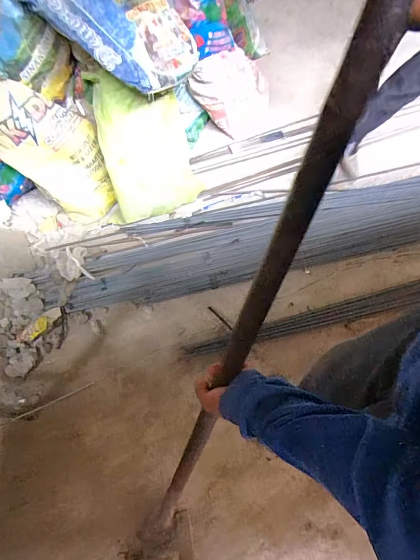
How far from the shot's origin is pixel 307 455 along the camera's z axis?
1.277ft

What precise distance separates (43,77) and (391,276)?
4.777 ft

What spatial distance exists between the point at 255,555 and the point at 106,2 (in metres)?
1.686

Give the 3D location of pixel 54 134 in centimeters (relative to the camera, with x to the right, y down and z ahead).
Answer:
(-55.9, -51.3, 129.5)

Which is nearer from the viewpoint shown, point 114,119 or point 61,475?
point 61,475

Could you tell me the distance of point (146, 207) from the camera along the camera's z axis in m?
1.491

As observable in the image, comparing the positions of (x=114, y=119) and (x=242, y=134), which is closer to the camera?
(x=114, y=119)

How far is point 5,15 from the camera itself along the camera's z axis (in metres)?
1.094

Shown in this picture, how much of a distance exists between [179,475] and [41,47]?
1.385 meters

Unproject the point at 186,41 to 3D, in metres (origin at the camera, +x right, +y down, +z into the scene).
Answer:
(-0.080, -0.770, 1.219)

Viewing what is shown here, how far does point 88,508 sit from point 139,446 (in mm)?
241

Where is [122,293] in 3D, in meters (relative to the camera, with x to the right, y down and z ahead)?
(-0.339, 0.059, 1.359)

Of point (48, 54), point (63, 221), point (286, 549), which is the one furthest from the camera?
point (63, 221)

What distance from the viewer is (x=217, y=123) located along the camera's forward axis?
1.672 metres

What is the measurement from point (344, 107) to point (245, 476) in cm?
112.9

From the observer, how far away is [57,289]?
1.353 metres

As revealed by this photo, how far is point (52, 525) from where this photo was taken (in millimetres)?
1055

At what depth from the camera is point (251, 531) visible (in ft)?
3.464

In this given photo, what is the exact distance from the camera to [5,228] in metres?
1.422

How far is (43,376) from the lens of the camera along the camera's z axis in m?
1.226

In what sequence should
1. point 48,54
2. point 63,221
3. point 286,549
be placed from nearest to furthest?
point 286,549
point 48,54
point 63,221

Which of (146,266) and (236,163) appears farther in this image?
(236,163)

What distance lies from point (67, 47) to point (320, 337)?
1.394 meters
